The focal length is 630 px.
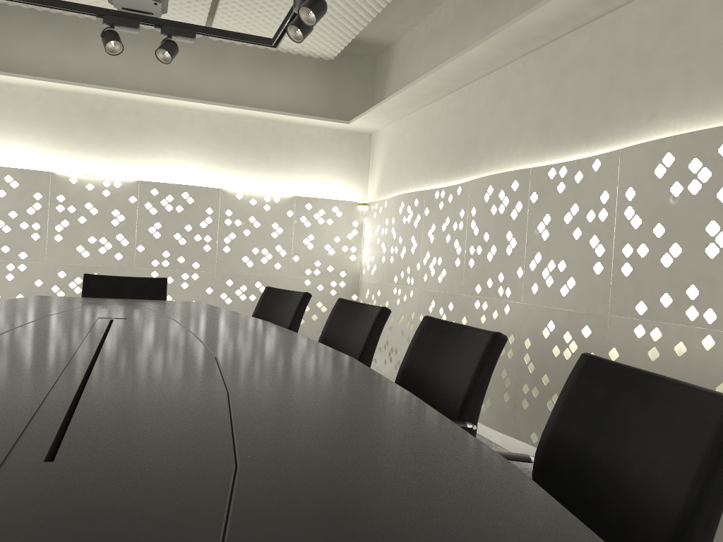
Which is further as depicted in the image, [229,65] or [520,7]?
[229,65]

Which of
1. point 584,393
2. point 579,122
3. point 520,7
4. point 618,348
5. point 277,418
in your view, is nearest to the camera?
point 277,418

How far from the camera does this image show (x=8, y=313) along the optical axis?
2.08 meters

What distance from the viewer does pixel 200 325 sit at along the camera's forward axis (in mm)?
2090

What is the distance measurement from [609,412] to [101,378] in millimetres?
907

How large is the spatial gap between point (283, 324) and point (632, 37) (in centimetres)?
188

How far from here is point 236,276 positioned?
4.90m

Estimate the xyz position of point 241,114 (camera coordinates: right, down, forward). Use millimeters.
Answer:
(-959, -1246, 4988)

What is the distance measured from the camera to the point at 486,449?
0.85 m

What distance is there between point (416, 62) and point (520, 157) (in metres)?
1.70

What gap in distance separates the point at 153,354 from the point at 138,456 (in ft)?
2.47

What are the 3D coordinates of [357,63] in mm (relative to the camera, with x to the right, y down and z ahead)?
(-33, -1766, 5336)

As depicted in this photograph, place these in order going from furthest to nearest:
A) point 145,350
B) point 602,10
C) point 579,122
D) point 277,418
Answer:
1. point 579,122
2. point 602,10
3. point 145,350
4. point 277,418

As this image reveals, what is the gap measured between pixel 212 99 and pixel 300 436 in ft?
14.9

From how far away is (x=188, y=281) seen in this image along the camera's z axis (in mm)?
4814

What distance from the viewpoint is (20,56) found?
177 inches

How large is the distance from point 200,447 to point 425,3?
4032 mm

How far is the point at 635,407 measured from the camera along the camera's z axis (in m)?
1.01

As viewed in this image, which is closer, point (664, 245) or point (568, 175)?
point (664, 245)

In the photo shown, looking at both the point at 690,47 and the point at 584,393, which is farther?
the point at 690,47

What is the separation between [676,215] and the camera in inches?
85.0

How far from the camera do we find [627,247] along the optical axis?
247cm

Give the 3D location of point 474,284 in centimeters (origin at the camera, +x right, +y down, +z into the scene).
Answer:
(62, 8, 347)
